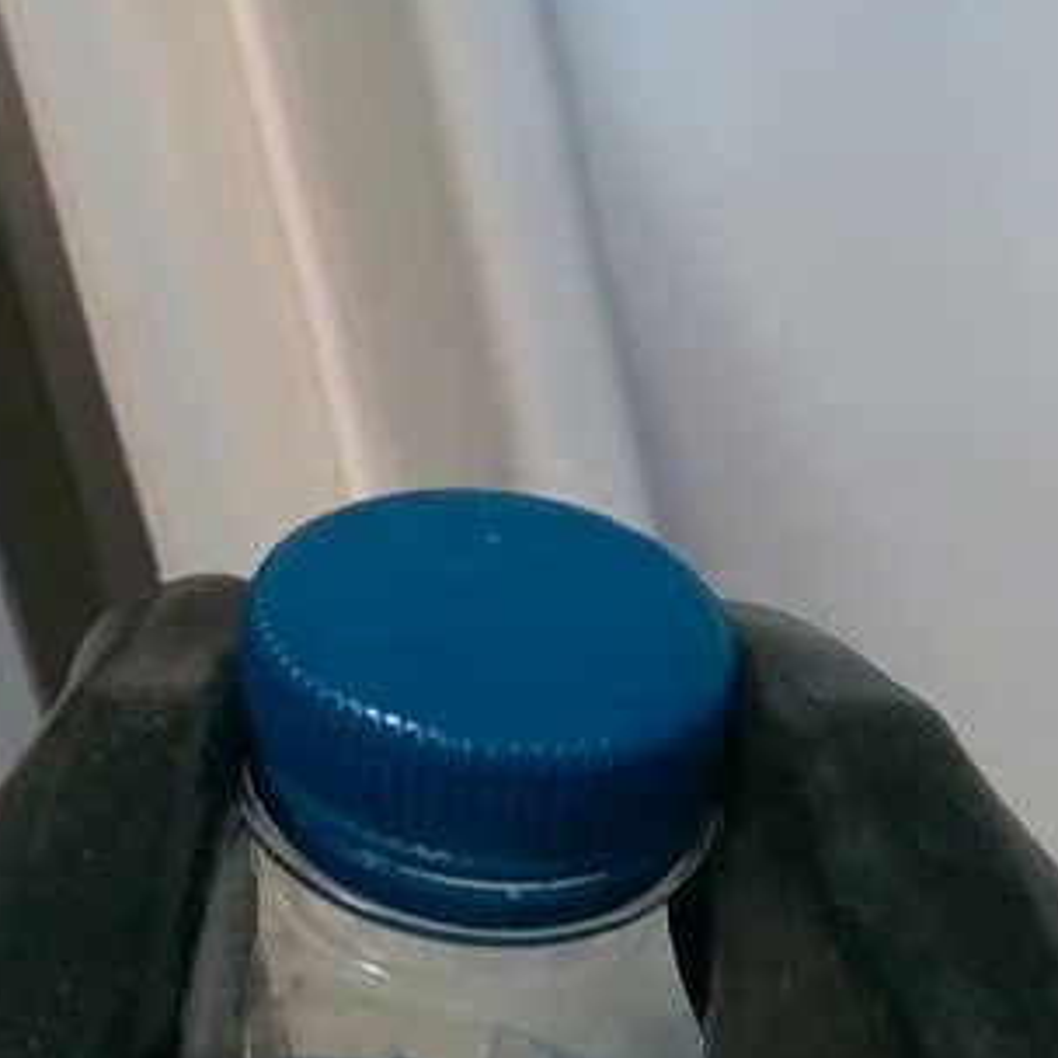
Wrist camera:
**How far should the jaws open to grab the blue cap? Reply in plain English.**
For the blue cap, the width is 3 cm.

